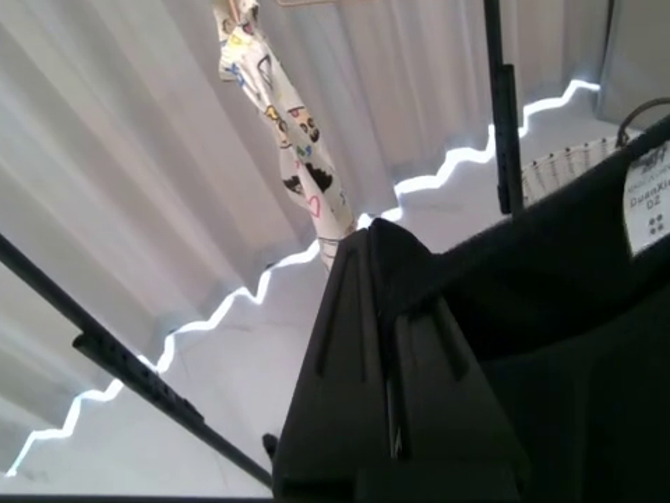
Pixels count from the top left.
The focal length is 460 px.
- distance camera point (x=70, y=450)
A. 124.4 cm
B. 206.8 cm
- A
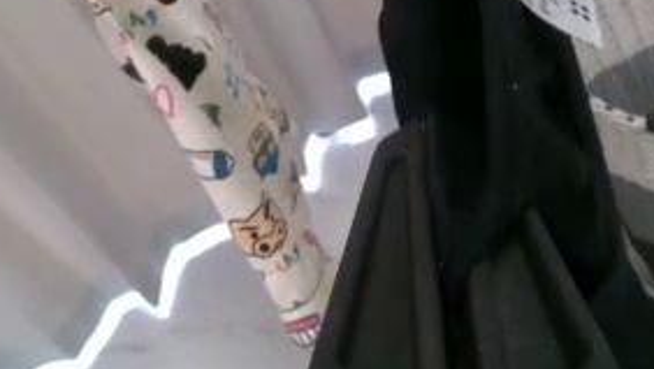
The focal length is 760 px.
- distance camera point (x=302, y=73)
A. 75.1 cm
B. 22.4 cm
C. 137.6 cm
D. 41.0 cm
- C
